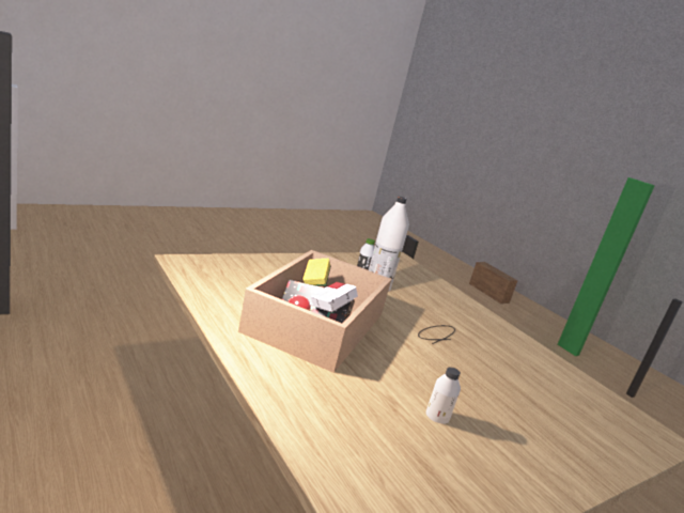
- How far back from the lens is the box at pixel [333, 296]?
A) 0.8 meters
B) 1.3 meters
- B
- which of the surface at [324, 278] and the bottle at pixel [445, 397] does the camera see from farther away
A) the bottle at pixel [445, 397]
B) the surface at [324, 278]
- B
- Which is closest to the camera between the surface at [245, 453] and the surface at [392, 337]?
A) the surface at [245, 453]
B) the surface at [392, 337]
- B
- What's the range from the camera to the surface at [433, 321]?
A) 1.6 meters
B) 2.9 meters
C) 5.4 meters
- A
- Of the surface at [321, 292] and the surface at [133, 336], which is a longer way from the camera?
A) the surface at [133, 336]
B) the surface at [321, 292]
- A
- How far apart, point to point, are the bottle at pixel [445, 397] and the box at pixel [333, 296]?
A) 0.2 meters
B) 1.2 meters
C) 0.7 meters
D) 0.4 meters
- D
- Tell me the distance between the camera and the surface at [290, 329].
A) 2.4 meters
B) 1.2 meters
- B
